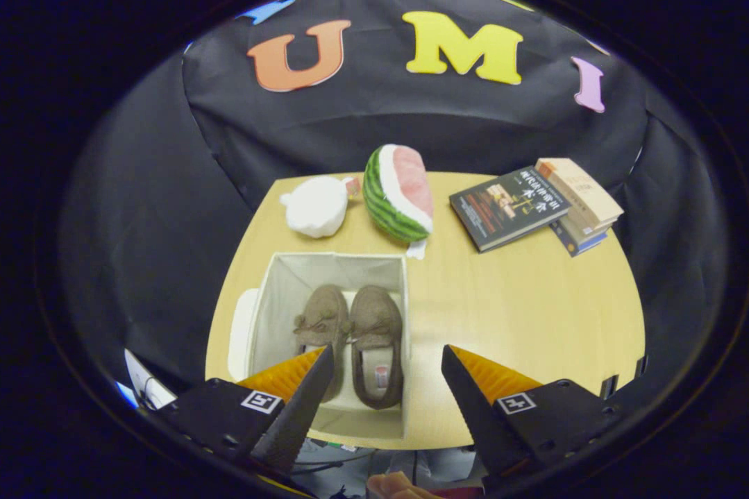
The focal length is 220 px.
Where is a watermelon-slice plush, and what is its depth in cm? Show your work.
Pixel: (398, 196)
Endpoints: (367, 210), (431, 195)
Size in pixels = √((431 - 367)² + (210 - 195)²) = 66 px
Physical size ≈ 13.4 cm
Depth = focal length × physical size / size in pixels = 220 × 13.4 / 66 = 44.7 cm
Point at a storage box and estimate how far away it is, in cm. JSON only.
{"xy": [298, 271], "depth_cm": 33.3}
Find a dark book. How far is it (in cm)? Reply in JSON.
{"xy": [515, 203], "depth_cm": 46.0}
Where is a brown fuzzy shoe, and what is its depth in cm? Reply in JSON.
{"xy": [321, 320], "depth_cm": 30.7}
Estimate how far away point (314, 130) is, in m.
0.591
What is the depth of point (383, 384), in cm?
30.3
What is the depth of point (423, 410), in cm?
28.6
